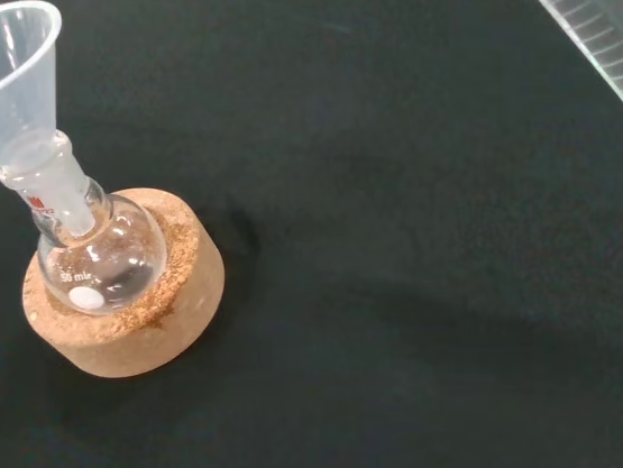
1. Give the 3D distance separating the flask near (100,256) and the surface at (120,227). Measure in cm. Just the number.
1.4
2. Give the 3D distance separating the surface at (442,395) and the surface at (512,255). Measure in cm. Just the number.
6.5
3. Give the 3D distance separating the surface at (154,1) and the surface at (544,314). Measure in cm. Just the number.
33.9
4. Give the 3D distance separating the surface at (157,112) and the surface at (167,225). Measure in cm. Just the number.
11.9
